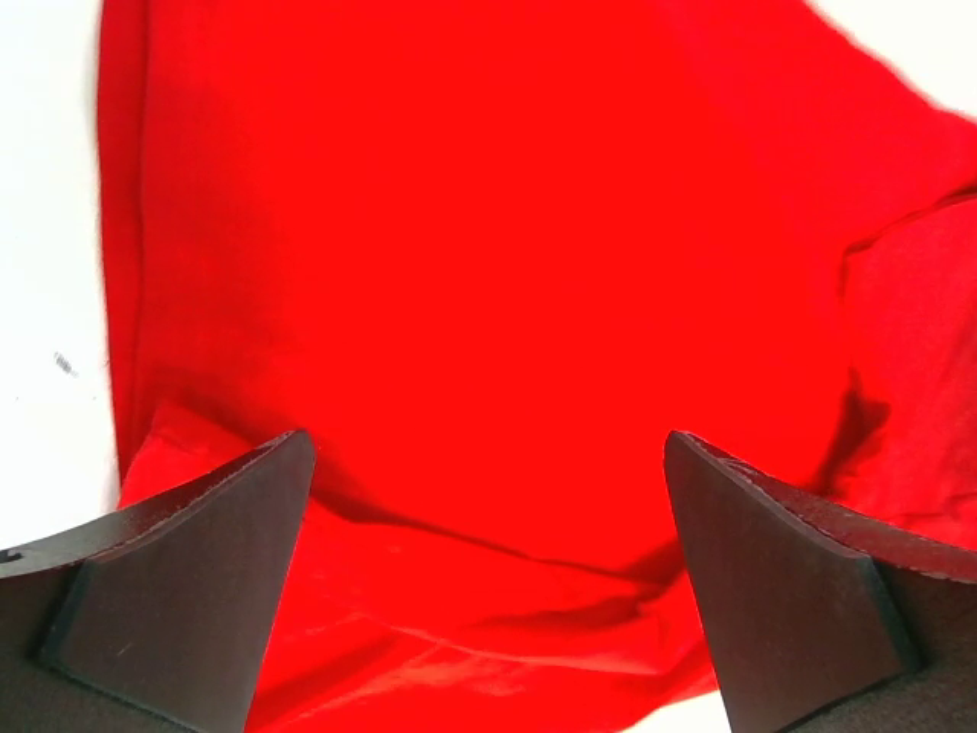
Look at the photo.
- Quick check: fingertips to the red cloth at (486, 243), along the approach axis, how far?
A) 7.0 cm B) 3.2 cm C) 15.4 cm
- A
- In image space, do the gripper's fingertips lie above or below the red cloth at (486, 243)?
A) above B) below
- B
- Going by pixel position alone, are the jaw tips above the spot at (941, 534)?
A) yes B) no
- A
